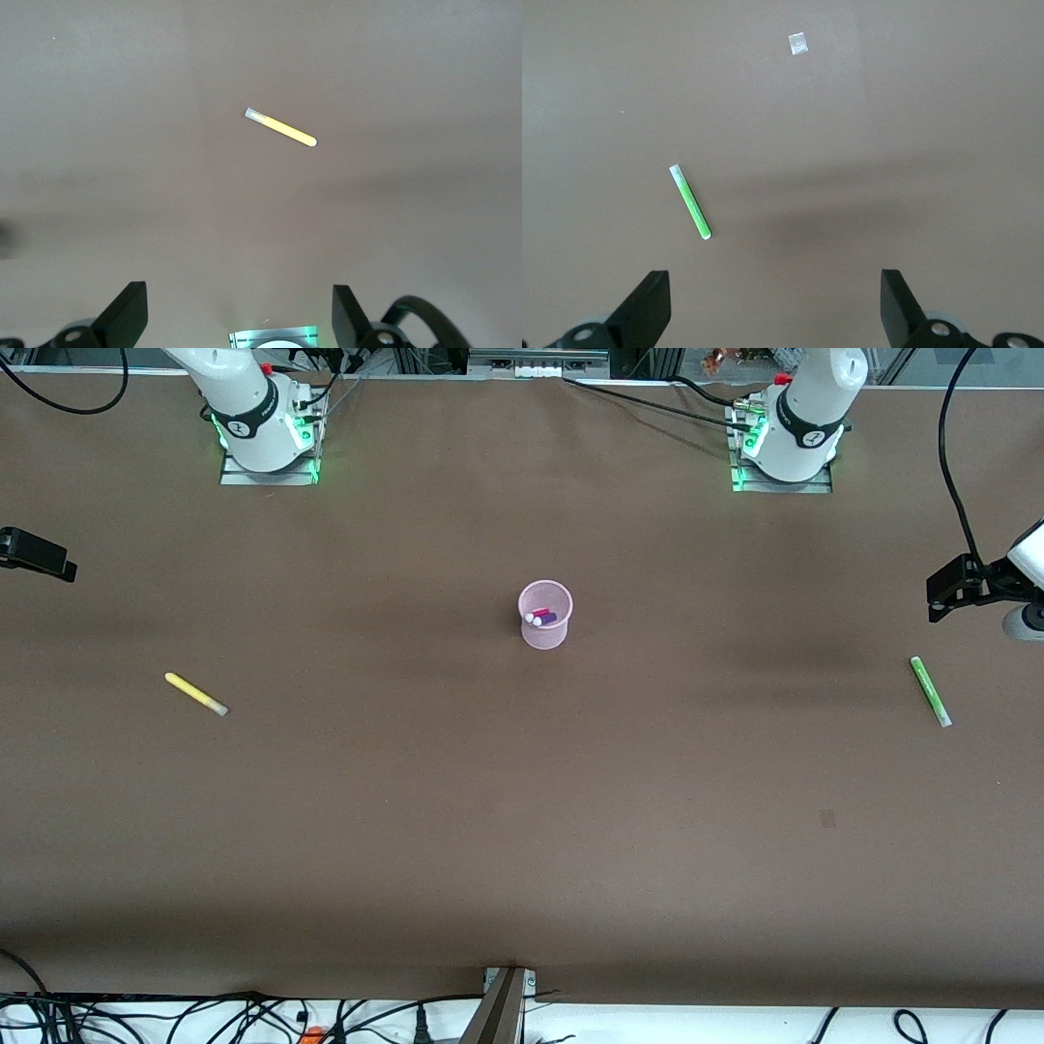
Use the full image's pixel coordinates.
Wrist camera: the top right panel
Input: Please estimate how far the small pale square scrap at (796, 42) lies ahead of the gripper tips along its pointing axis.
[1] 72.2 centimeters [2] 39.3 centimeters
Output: [2] 39.3 centimeters
